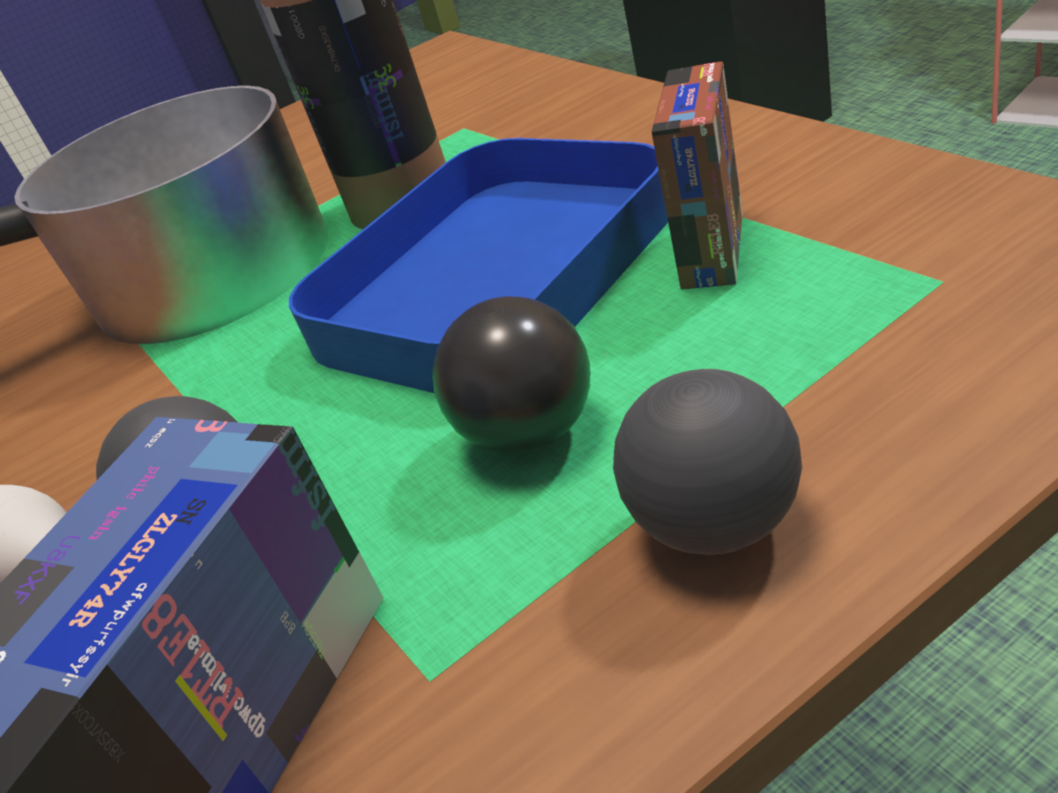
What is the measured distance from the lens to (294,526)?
12.87 inches

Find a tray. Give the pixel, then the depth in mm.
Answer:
(480, 250), 578 mm

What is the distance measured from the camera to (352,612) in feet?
1.178

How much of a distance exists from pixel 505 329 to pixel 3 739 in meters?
0.220

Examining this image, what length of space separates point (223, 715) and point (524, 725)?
0.316ft

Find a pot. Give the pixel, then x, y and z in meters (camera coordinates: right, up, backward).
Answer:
(182, 226), at (-0.200, 0.098, -0.551)

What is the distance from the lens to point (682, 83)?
0.476 m

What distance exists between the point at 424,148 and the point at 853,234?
0.280m

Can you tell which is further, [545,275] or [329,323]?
[545,275]

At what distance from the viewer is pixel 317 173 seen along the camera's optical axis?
75.3 cm

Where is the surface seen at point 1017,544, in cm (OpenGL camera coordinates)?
(17.4, -5.3, -34.1)

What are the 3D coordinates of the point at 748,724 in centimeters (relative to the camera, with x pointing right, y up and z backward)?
(6.8, -10.2, -29.8)

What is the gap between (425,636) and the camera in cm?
35.8

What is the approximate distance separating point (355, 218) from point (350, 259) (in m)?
0.094

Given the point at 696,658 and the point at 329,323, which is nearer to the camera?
the point at 696,658

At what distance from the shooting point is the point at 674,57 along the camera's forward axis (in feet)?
7.142

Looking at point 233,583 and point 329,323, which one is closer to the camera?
point 233,583

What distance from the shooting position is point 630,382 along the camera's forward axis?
446mm

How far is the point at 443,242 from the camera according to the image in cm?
59.8
